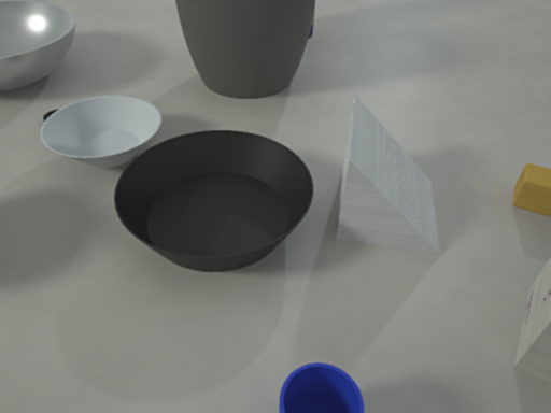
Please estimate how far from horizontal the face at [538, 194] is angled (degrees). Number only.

90

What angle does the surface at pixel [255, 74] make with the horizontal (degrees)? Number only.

75

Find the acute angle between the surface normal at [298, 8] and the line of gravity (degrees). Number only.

87

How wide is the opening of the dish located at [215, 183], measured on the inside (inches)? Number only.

4.7

